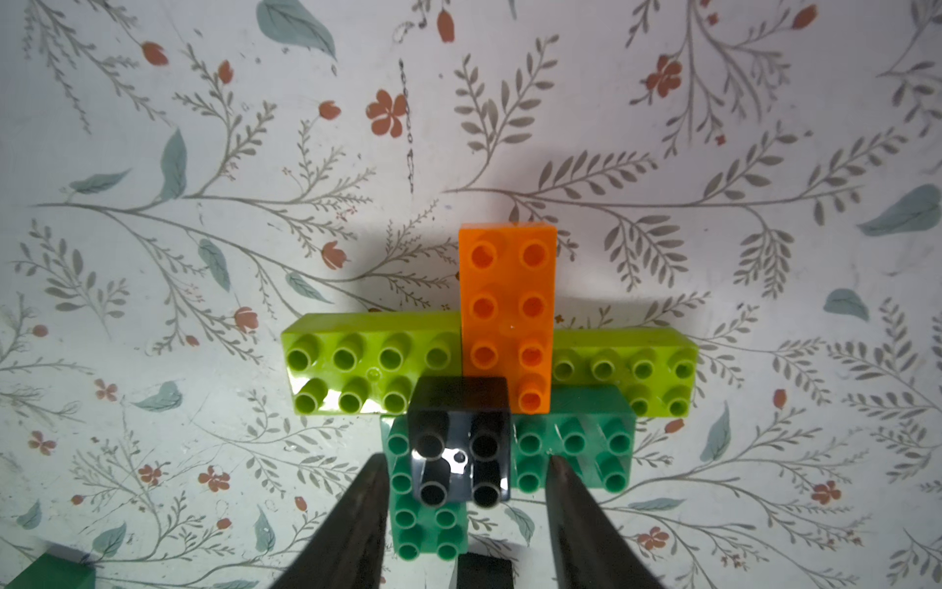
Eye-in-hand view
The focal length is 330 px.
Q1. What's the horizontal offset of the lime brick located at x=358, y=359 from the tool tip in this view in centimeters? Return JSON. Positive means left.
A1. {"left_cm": 4.0}

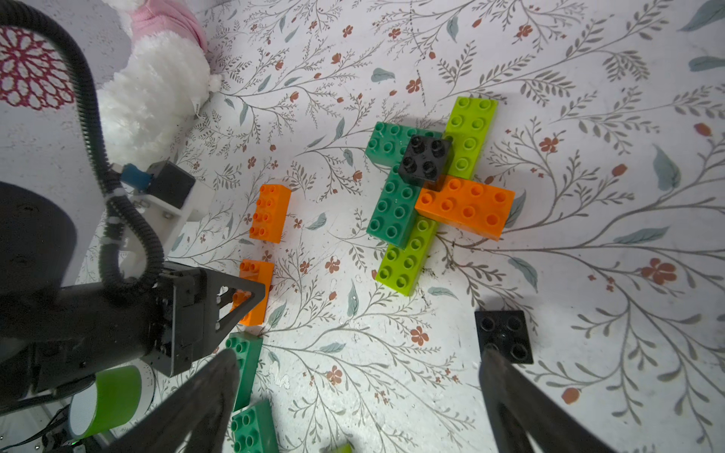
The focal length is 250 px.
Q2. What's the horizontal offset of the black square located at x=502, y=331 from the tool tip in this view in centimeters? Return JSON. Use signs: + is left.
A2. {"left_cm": -9.9}

